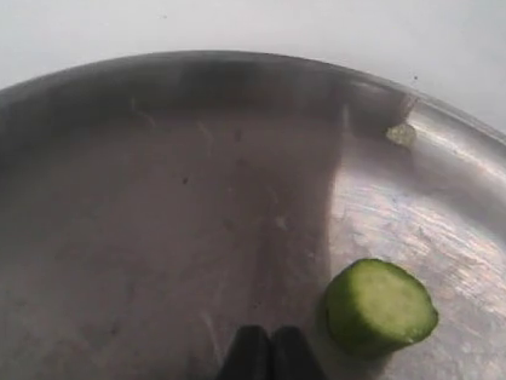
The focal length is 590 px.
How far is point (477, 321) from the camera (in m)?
0.155
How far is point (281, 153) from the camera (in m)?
0.157
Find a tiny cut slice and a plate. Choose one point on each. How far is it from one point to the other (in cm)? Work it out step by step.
Tiny cut slice: at (379, 305), depth ≈ 12.7 cm
Plate: at (120, 255), depth ≈ 12.6 cm
Gap across the image ≈ 5.6 cm
Depth gap = 12.7 - 12.6 = 0.1 cm
Straight-line distance = √(gap across the image² + depth gap²) = √(5.6² + 0.1²) = 5.6 cm
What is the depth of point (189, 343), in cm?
12.2
